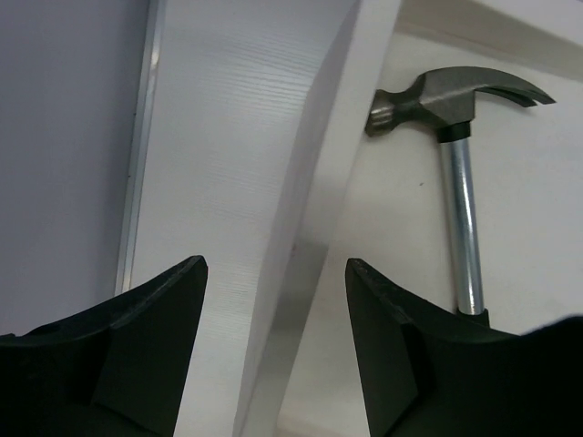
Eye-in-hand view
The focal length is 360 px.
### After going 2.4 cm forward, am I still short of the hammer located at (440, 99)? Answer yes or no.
yes

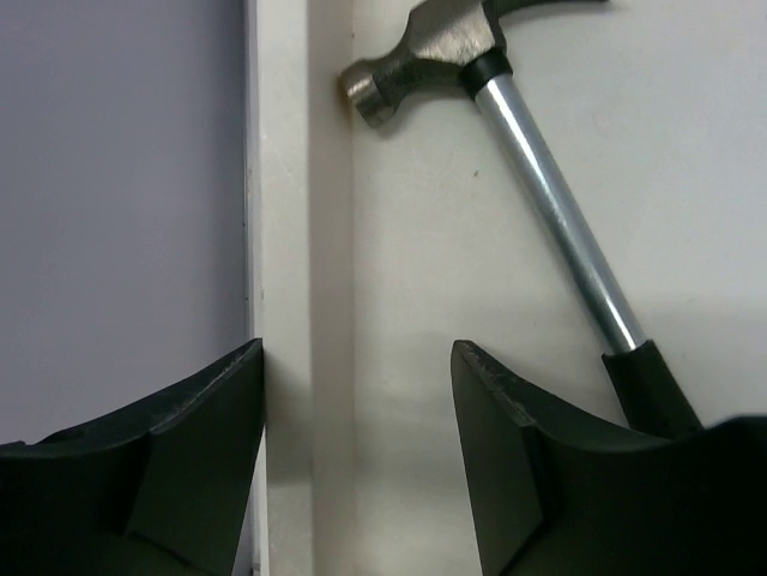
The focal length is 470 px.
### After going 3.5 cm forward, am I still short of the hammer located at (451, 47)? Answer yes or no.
yes

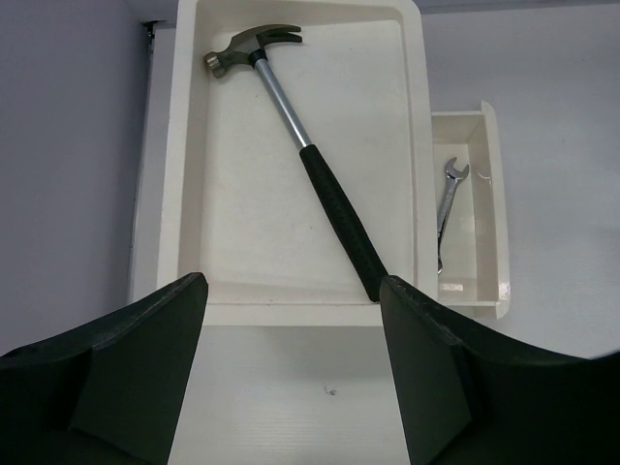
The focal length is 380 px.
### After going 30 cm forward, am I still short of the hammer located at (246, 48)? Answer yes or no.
no

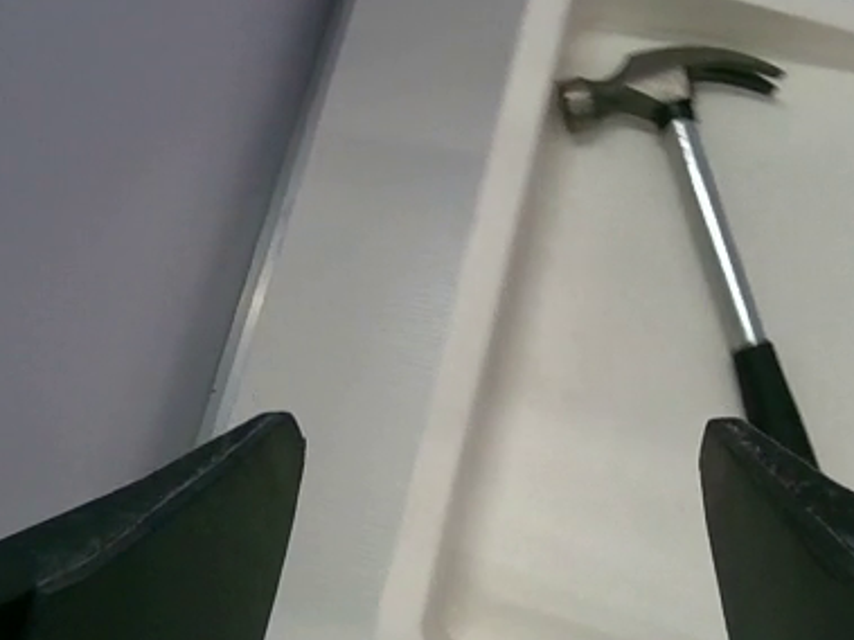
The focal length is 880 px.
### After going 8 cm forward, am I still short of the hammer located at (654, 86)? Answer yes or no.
yes

